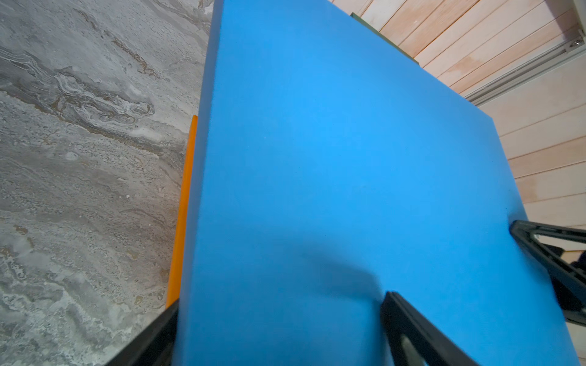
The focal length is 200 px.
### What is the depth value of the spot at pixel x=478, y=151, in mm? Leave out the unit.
198

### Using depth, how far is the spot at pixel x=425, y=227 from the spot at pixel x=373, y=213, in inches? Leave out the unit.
1.7

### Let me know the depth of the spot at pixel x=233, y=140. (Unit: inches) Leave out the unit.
3.2

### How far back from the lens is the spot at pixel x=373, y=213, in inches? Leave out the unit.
4.1

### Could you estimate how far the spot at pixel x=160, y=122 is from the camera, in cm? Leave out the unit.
29.2

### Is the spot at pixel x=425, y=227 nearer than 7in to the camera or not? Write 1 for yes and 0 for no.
1

